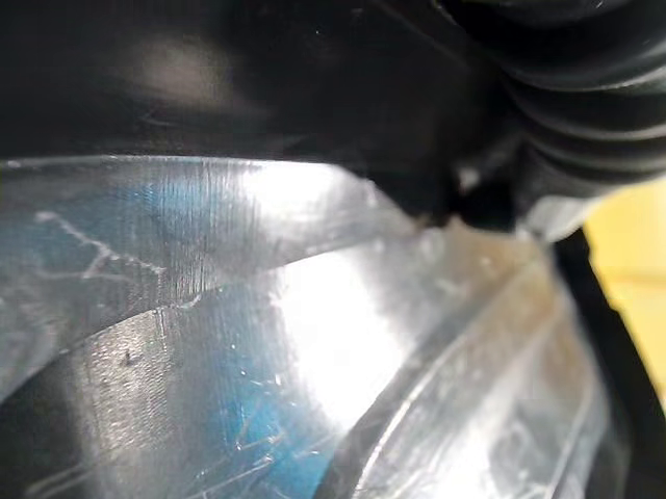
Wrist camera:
The photo places pixel [289, 58] at a depth of six centimetres.
Measured from the camera, the farther of pixel [82, 161] and pixel [296, 140] is pixel [296, 140].
The photo places pixel [642, 169] at a depth of six centimetres.
In the real scene, pixel [137, 193] and pixel [22, 241] are separated by two centimetres, point to point.
Between pixel [22, 241] and pixel [247, 134], the object deeper in the scene is pixel [247, 134].
Looking through the camera, pixel [137, 193] is about six centimetres away.
